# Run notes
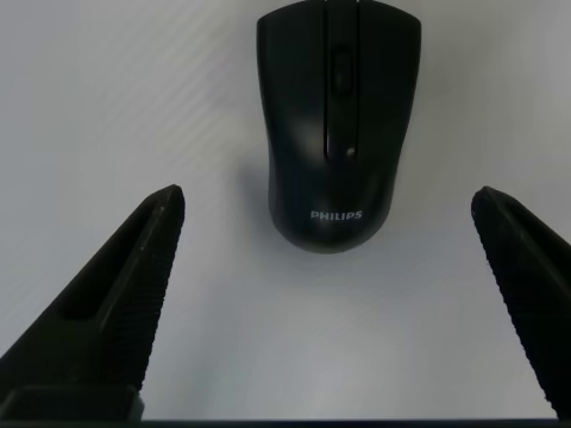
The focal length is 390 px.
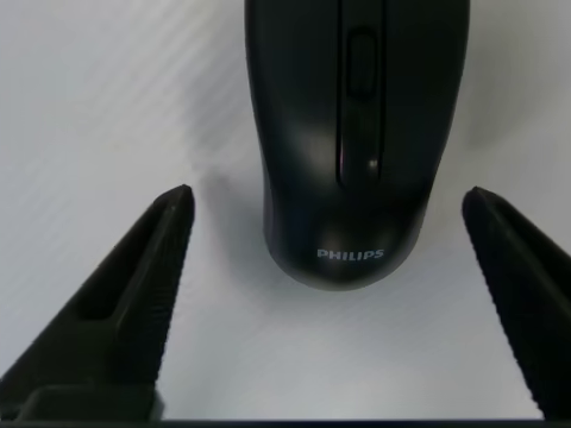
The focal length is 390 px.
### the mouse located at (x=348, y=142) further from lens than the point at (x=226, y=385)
no

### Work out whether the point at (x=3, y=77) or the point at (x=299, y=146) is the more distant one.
My answer is the point at (x=3, y=77).

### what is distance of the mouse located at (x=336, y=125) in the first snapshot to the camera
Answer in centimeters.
I'd say 13.3cm.

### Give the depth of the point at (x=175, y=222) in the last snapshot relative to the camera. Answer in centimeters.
I'd estimate 10.6cm.

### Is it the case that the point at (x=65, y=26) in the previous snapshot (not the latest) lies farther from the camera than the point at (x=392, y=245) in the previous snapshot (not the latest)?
no

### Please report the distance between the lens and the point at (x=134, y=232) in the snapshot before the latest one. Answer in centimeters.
Close to 9.8cm.

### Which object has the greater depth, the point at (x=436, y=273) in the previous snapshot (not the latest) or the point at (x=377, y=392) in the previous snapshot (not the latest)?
The point at (x=377, y=392) in the previous snapshot (not the latest) lies farther out.

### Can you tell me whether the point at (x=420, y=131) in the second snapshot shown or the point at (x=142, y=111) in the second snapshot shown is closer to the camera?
The nearer one is the point at (x=420, y=131) in the second snapshot shown.

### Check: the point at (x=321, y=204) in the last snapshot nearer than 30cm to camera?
yes

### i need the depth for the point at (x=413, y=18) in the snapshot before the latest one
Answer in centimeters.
I'd estimate 13.2cm.

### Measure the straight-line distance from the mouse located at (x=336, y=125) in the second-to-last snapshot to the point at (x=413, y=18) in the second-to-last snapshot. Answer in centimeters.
It's about 4.6cm.

